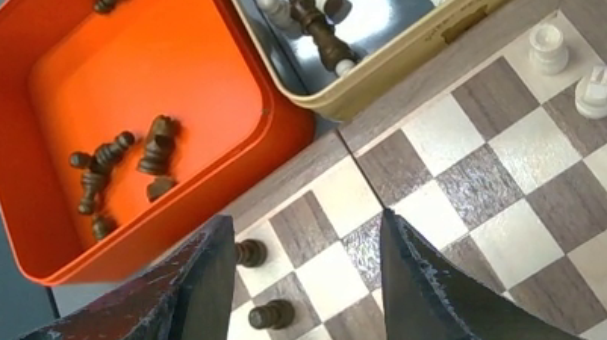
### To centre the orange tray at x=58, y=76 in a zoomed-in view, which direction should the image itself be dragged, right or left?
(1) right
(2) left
1

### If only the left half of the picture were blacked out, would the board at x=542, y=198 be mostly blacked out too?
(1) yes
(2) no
2

